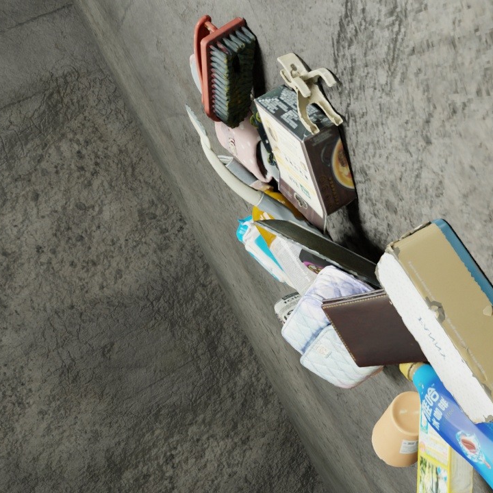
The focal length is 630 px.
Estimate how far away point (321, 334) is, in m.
0.76
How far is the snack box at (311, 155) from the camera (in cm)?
68.6
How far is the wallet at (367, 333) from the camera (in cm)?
65.5
